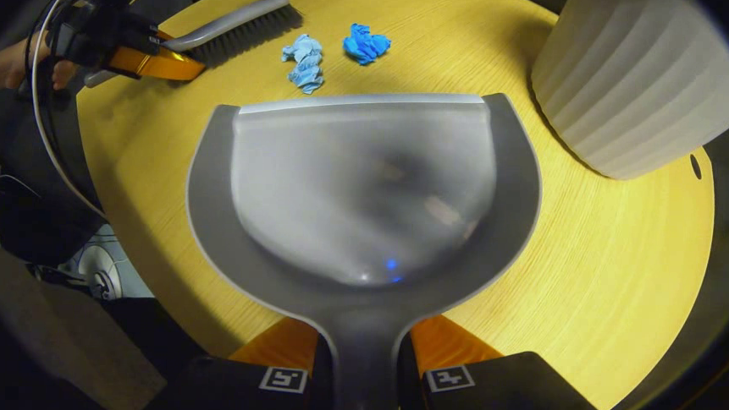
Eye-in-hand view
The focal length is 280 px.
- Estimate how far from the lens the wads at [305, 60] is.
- It's roughly 22.3 centimeters from the lens.
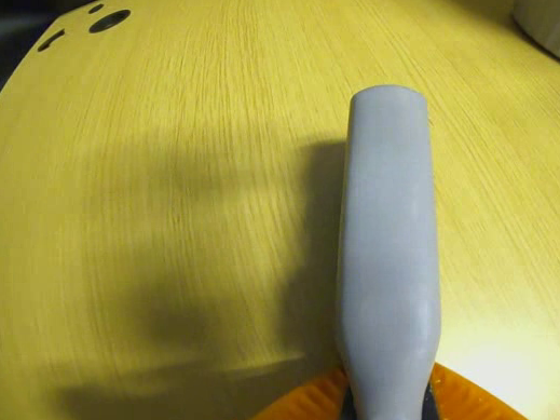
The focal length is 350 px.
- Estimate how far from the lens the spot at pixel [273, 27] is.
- It's roughly 24.8 centimeters from the lens.
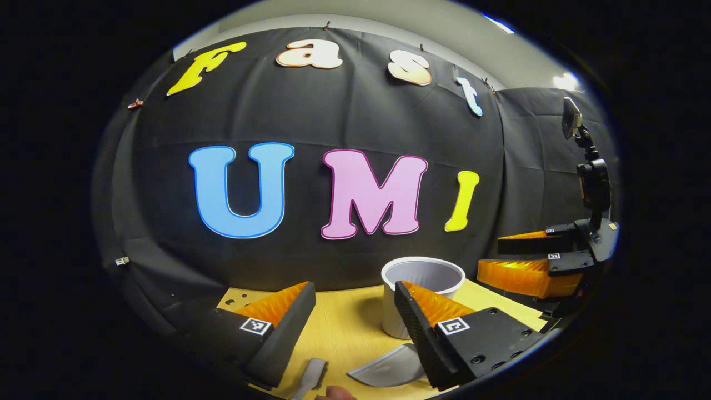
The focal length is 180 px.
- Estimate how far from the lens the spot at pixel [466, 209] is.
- It's roughly 67.6 centimeters from the lens.
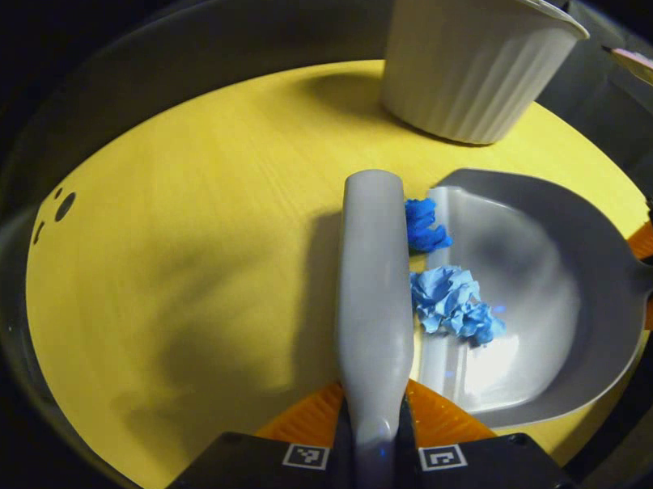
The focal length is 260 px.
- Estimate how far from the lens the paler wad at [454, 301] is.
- It's roughly 13.9 centimeters from the lens.
